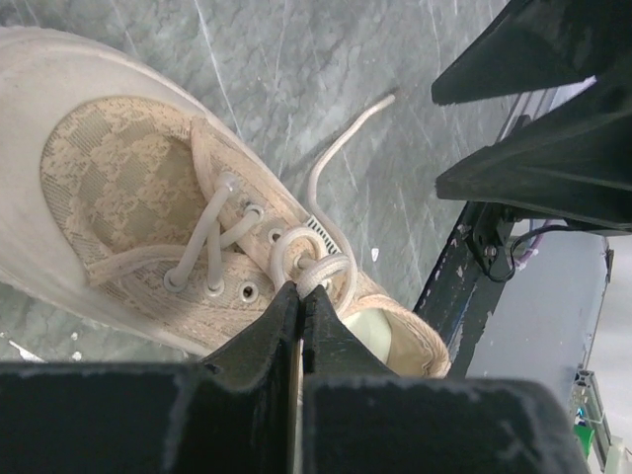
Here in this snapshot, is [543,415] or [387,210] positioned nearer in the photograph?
[543,415]

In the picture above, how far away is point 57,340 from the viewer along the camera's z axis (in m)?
0.175

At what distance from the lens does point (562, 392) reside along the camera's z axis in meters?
0.669

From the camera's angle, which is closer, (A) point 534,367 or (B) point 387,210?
(B) point 387,210

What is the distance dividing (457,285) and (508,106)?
0.221m

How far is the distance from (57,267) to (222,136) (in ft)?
0.254

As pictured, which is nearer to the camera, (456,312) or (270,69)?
(270,69)

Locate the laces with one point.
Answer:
(208, 237)

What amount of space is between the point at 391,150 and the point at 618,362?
5.539 feet

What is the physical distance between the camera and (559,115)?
147 mm

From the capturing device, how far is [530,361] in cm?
55.9

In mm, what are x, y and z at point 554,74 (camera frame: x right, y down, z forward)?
(117, -80, 206)

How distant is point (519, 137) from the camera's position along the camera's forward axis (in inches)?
6.23

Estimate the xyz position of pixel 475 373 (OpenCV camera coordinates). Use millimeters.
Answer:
(166, 142, 438)

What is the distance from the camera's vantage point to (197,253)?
6.27 inches

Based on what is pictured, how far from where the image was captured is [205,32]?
215mm

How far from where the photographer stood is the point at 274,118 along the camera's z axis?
0.248 metres

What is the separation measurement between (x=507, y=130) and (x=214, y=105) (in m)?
0.374
